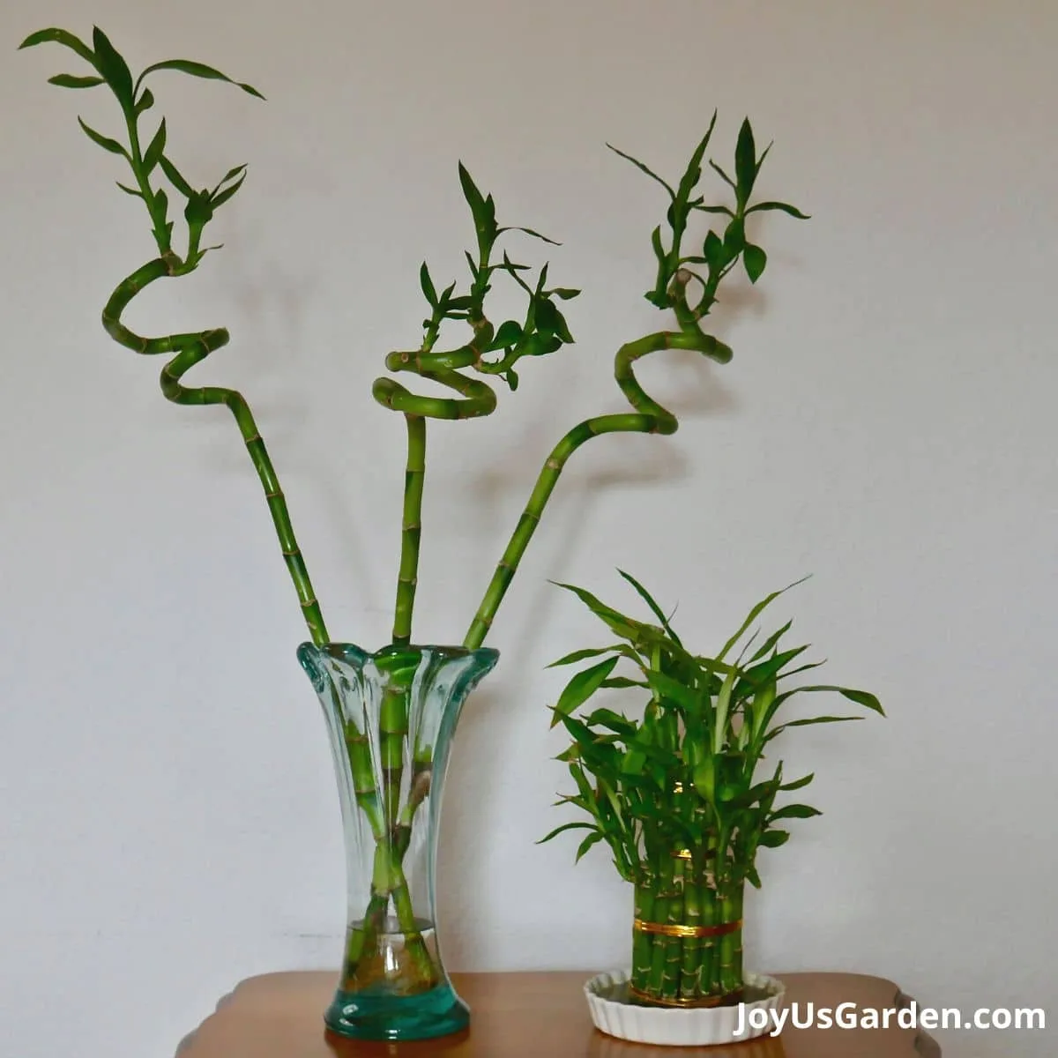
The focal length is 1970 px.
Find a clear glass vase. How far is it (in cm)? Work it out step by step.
Location: (392, 827)
Edges: (392, 646), (392, 1037)
Size in the image = 1037 - 646 = 391 px
Real size ~ 28.0 cm
Depth = focal length * real size / size in the image = 1970 * 28.0 / 391 = 141.1 cm
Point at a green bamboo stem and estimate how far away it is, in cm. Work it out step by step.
Location: (213, 396)
Edges: (131, 275), (324, 644)
Size in the image = sqrt((324 - 131)**2 + (644 - 275)**2) = 416 px
Real size ~ 30.9 cm
Depth = focal length * real size / size in the image = 1970 * 30.9 / 416 = 146.3 cm
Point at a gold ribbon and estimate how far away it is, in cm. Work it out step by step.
Location: (684, 929)
Edges: (631, 927), (741, 927)
Size in the image = 741 - 631 = 110 px
Real size ~ 7.7 cm
Depth = focal length * real size / size in the image = 1970 * 7.7 / 110 = 137.9 cm
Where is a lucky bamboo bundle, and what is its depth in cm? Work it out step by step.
Location: (683, 788)
Edges: (629, 576), (687, 1004)
Size in the image = sqrt((687 - 629)**2 + (1004 - 576)**2) = 432 px
Real size ~ 30.9 cm
Depth = focal length * real size / size in the image = 1970 * 30.9 / 432 = 140.9 cm
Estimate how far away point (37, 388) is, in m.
1.65
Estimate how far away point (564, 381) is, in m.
1.66
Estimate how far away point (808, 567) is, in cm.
165.4
